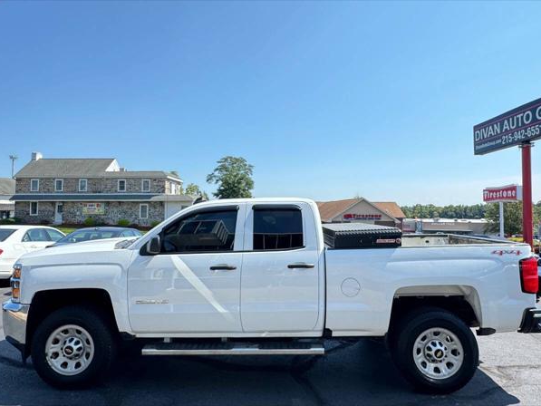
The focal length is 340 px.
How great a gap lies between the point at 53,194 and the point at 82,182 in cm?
328

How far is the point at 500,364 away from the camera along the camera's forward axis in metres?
4.42

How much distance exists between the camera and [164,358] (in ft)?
15.1

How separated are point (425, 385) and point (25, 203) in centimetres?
4449

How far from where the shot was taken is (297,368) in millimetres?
4238

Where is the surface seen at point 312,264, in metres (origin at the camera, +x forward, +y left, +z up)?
(3.60, -0.44, -0.64)

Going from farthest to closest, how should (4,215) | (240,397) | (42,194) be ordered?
(4,215)
(42,194)
(240,397)

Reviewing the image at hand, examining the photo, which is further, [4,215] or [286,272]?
[4,215]

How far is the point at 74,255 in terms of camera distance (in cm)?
377

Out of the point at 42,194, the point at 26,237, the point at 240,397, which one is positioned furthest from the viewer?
the point at 42,194

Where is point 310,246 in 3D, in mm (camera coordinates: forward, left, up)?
(3702, -429, -475)

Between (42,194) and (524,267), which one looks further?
(42,194)

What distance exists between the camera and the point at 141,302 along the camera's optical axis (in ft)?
11.9

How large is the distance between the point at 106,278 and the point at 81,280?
0.90 ft

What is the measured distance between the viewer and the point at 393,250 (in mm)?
3630

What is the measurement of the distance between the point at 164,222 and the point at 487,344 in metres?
5.01

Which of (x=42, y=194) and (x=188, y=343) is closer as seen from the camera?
(x=188, y=343)

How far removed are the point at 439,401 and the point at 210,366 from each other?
8.54 ft

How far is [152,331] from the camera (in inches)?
143

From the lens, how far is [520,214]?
147 ft

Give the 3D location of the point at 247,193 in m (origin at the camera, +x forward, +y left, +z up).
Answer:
(59.93, 3.95, 1.64)

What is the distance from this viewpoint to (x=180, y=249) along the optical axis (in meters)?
3.77

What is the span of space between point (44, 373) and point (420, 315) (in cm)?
403
